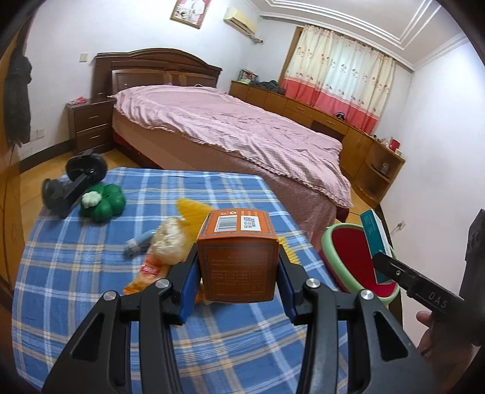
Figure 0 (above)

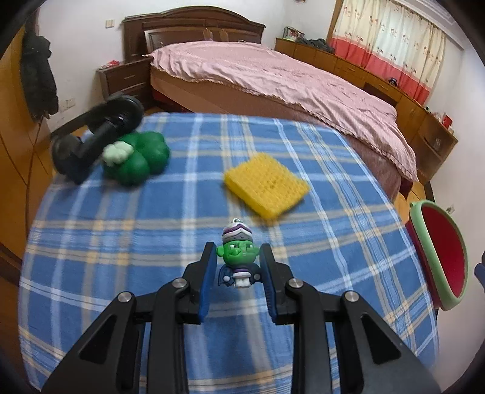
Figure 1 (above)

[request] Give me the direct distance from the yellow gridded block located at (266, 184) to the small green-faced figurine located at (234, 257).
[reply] 12 cm.
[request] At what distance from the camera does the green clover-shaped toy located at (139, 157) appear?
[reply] 19 cm.
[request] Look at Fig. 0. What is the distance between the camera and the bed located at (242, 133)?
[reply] 103 cm.
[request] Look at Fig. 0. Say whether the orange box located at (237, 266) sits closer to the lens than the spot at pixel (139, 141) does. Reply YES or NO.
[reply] YES.
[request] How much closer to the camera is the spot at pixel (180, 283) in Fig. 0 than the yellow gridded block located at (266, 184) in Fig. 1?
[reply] 14 cm.
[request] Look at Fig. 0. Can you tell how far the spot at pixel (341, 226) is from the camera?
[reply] 42 cm.
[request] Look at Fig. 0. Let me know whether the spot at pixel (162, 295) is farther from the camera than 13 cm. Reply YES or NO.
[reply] NO.
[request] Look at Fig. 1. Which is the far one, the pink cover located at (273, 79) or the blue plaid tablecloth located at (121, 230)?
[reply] The pink cover.
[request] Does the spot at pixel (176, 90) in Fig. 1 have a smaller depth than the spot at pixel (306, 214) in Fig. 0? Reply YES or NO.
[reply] NO.
